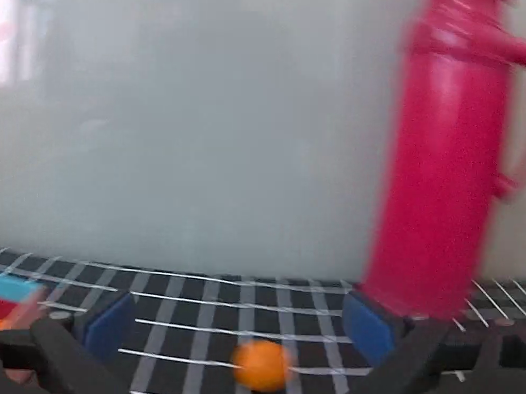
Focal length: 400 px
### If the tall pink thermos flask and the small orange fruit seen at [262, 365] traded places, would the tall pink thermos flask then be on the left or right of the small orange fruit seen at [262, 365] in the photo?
left

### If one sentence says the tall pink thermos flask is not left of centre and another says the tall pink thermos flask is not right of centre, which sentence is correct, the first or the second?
the first

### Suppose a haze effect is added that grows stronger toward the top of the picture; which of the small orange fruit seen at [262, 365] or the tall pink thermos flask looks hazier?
the tall pink thermos flask

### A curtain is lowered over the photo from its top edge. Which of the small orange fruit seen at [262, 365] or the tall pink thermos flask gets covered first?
the tall pink thermos flask

